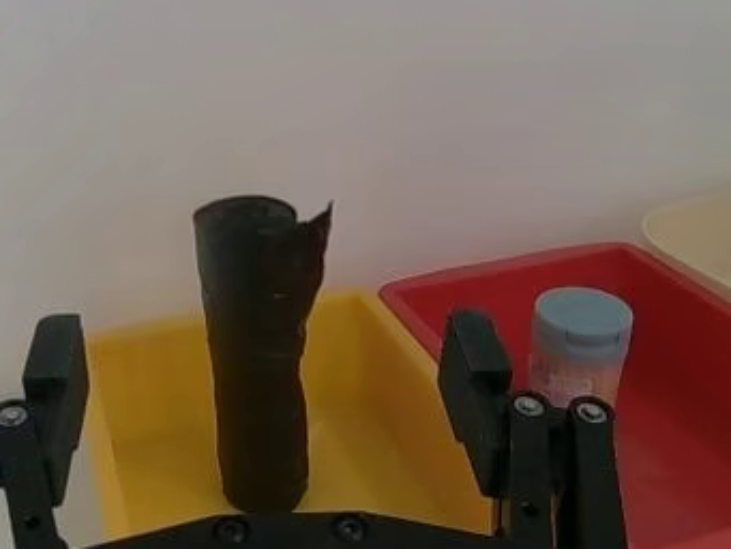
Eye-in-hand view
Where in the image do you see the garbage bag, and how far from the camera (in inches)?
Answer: x=264, y=357, 15.5in
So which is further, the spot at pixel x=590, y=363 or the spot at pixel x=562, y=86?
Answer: My answer is the spot at pixel x=562, y=86.
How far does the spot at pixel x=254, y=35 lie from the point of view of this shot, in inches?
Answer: It's about 19.4in away.
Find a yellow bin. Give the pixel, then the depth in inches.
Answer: x=399, y=425, 19.1in
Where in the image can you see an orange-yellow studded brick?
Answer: This image doesn't seem to have an orange-yellow studded brick in it.
